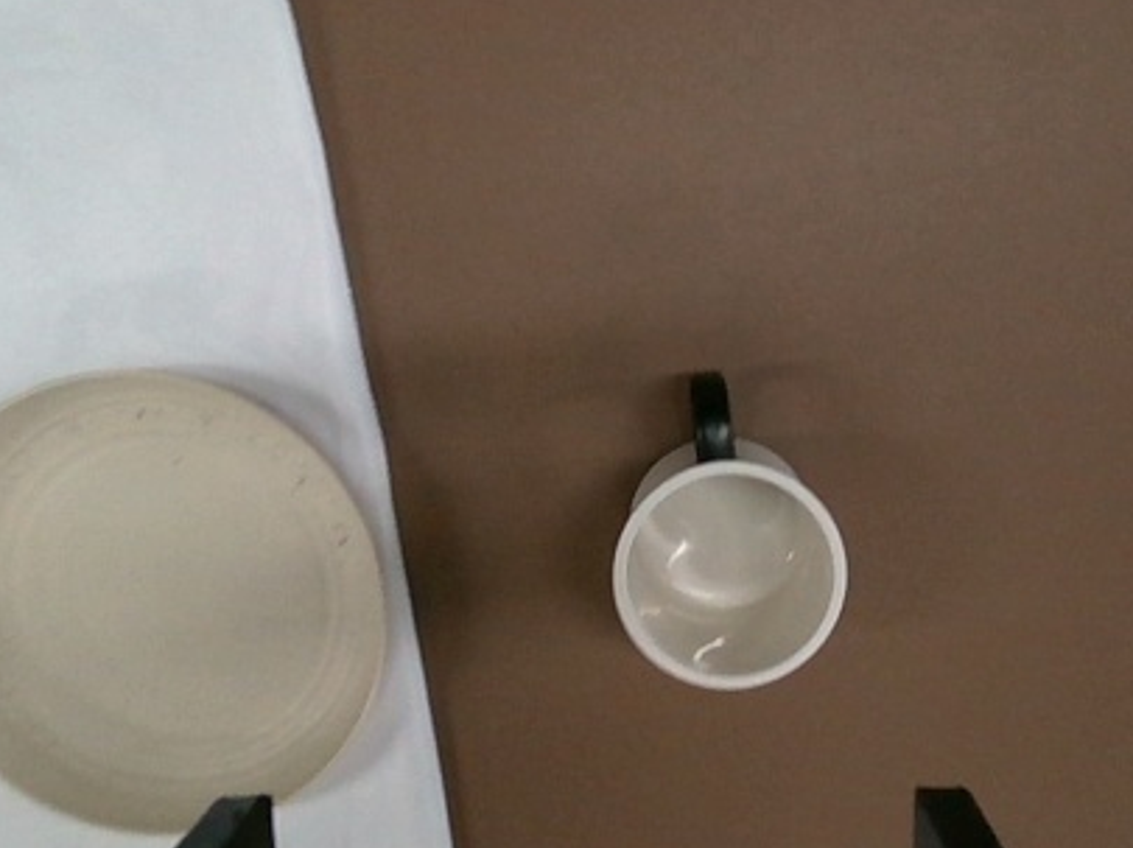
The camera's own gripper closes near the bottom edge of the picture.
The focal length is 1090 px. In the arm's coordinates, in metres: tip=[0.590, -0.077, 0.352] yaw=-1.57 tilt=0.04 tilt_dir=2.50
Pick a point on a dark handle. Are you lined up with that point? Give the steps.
Dark handle: pixel (711, 432)
Spot straight below the gripper: (652, 432)
Offset right in the image ≈ 0.027 m
Offset up in the image ≈ 0.008 m
Image right, in the arm's axes = (cos(yaw), sin(yaw)) = (cos(-1.57), sin(-1.57)) = (0.001, -1.000)
Image up, in the arm's axes = (-sin(yaw), cos(yaw)) = (1.000, 0.001)
Move = offset right * image right + offset up * image up = 0.027 * (0.001, -1.000) + 0.008 * (1.000, 0.001) = (0.008, -0.027) m
Target = tip + move = (0.590, -0.077) + (0.008, -0.027) = (0.598, -0.104) m
Length of the move = sqrt(0.008^2 + (-0.027)^2) = 0.028 m
Lined up (within 0.02 m)? 0.028 >= 0.02, so no
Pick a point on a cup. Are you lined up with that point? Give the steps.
Cup: pixel (731, 558)
Spot straight below the gripper: (652, 432)
Offset right in the image ≈ 0.038 m
Offset up in the image ≈ -0.062 m
Image right, in the arm's axes = (cos(yaw), sin(yaw)) = (cos(-1.57), sin(-1.57)) = (0.001, -1.000)
Image up, in the arm's axes = (-sin(yaw), cos(yaw)) = (1.000, 0.001)
Move = offset right * image right + offset up * image up = 0.038 * (0.001, -1.000) + (-0.062) * (1.000, 0.001) = (-0.062, -0.038) m
Target = tip + move = (0.590, -0.077) + (-0.062, -0.038) = (0.528, -0.115) m
Length of the move = sqrt((-0.062)^2 + (-0.038)^2) = 0.073 m
Lined up (within 0.02 m)? 0.073 >= 0.02, so no
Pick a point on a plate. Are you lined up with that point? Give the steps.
Plate: pixel (146, 608)
Spot straight below the gripper: (652, 432)
Offset right in the image ≈ -0.246 m
Offset up in the image ≈ -0.082 m
Image right, in the arm's axes = (cos(yaw), sin(yaw)) = (cos(-1.57), sin(-1.57)) = (0.001, -1.000)
Image up, in the arm's axes = (-sin(yaw), cos(yaw)) = (1.000, 0.001)
Move = offset right * image right + offset up * image up = -0.246 * (0.001, -1.000) + (-0.082) * (1.000, 0.001) = (-0.082, 0.246) m
Target = tip + move = (0.590, -0.077) + (-0.082, 0.246) = (0.508, 0.169) m
Length of the move = sqrt((-0.082)^2 + 0.246^2) = 0.259 m
Lined up (within 0.02 m)? 0.259 >= 0.02, so no
